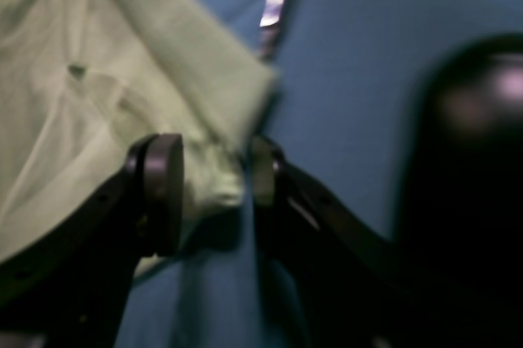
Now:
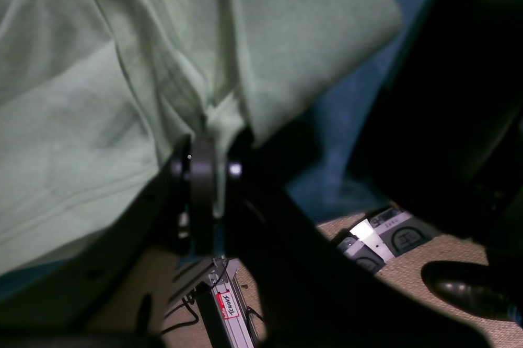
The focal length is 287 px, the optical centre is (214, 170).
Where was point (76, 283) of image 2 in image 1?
on the gripper
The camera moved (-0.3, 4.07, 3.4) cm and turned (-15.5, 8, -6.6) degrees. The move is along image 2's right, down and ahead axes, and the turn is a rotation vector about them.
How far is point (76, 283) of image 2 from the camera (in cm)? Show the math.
Same point in image 1: it moves with the camera, so can't triangulate
Depth by eye ≈ 5.4 cm
